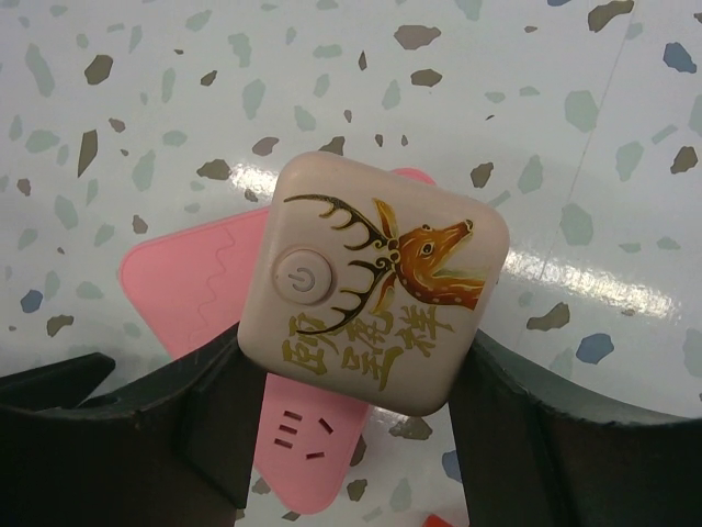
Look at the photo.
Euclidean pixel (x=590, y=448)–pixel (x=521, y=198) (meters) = 0.155
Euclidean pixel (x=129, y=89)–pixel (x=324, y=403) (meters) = 0.194
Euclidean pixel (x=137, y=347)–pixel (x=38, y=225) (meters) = 0.092
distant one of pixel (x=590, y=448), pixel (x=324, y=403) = pixel (x=324, y=403)
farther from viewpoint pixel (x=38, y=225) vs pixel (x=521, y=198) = pixel (x=38, y=225)
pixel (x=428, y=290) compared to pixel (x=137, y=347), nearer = pixel (x=428, y=290)
